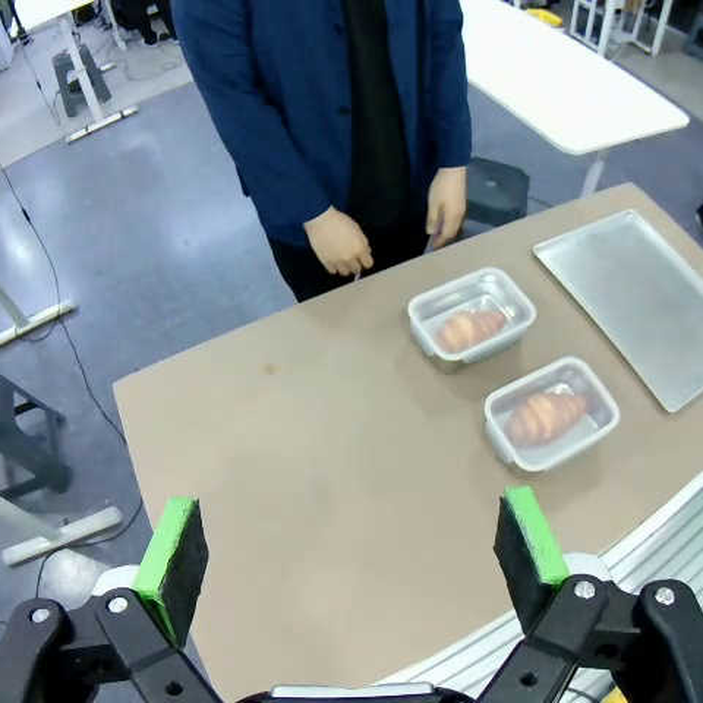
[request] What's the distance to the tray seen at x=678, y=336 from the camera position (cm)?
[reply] Estimated at 85.5 cm.
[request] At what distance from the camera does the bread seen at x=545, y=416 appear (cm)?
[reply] Approximately 74.2 cm.
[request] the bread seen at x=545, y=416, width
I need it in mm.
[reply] roughly 75 mm
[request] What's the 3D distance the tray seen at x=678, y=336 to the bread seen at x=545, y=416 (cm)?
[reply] Looks like 36.3 cm.
